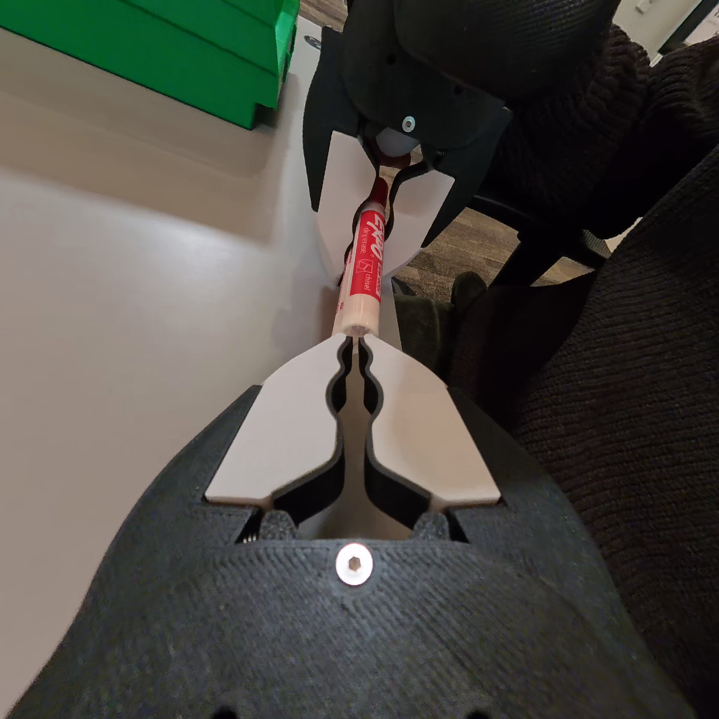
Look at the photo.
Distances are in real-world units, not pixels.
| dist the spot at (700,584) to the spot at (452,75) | 249 mm |
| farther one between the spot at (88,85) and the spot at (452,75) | The spot at (88,85) |
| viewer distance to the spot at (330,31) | 121 mm |
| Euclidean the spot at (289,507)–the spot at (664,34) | 3615 mm |
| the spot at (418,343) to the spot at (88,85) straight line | 332 mm |
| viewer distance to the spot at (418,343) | 303 mm |
